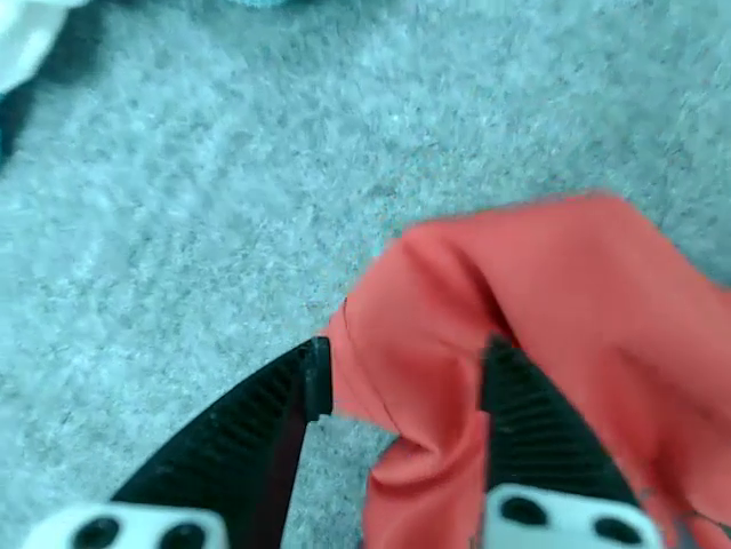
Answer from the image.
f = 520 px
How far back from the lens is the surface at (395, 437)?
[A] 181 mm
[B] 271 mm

A

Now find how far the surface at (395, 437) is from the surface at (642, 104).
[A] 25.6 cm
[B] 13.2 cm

B

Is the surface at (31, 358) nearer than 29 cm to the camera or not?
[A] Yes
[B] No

A

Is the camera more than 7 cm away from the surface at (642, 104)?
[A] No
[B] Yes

B

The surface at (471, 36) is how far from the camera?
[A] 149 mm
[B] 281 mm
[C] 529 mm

A

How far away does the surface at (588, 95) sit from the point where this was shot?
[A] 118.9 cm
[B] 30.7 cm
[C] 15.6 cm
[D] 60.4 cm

C

